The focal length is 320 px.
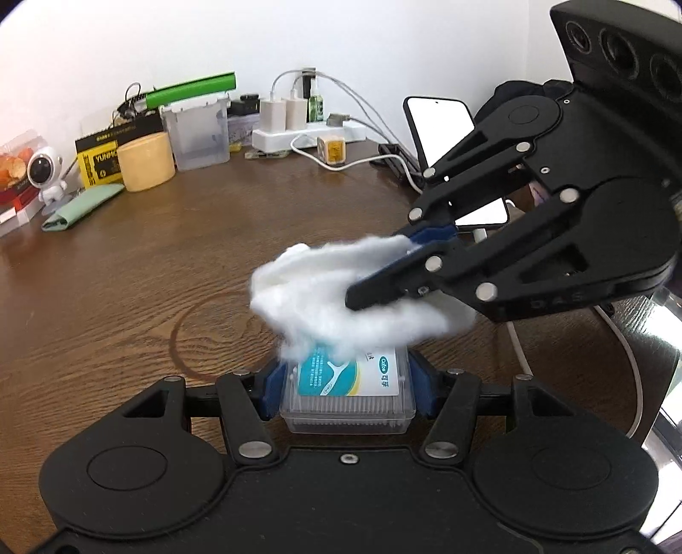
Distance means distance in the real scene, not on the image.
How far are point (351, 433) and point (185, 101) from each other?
1.635 feet

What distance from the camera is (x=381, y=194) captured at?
351 millimetres

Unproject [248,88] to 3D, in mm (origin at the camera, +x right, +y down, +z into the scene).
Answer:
(-211, -405, 548)

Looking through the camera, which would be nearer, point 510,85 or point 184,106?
point 184,106

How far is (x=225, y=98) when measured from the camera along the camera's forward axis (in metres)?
0.409

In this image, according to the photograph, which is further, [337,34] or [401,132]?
[401,132]

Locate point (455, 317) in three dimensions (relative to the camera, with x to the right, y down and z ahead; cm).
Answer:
(4.7, 1.5, 13.4)

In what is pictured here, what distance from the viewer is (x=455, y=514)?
4.2 cm

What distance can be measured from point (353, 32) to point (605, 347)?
2.427 feet

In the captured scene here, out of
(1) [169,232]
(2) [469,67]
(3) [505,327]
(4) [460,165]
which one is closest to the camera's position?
(4) [460,165]

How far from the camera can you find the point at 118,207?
356mm

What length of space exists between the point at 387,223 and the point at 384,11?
2.057 feet

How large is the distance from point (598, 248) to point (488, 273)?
0.139ft

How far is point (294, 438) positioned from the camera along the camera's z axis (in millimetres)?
123

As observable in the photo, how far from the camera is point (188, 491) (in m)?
0.044

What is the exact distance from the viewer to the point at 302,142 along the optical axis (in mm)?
483

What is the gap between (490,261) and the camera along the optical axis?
0.344 ft
